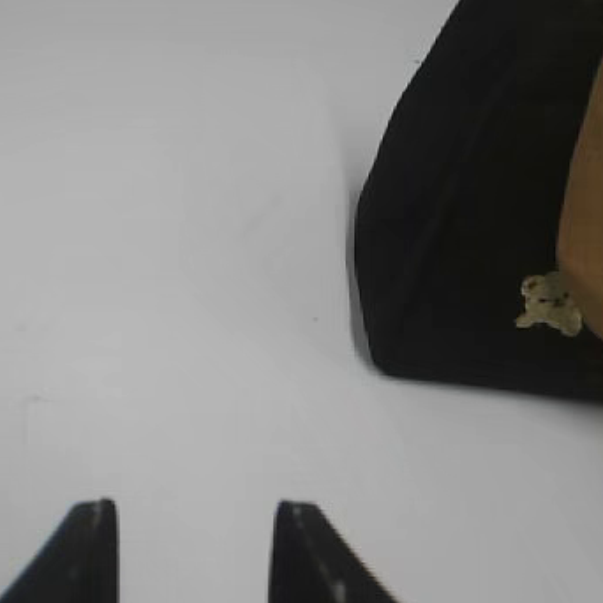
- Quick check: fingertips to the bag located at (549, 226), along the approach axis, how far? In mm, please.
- 248 millimeters
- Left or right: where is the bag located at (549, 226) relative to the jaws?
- right
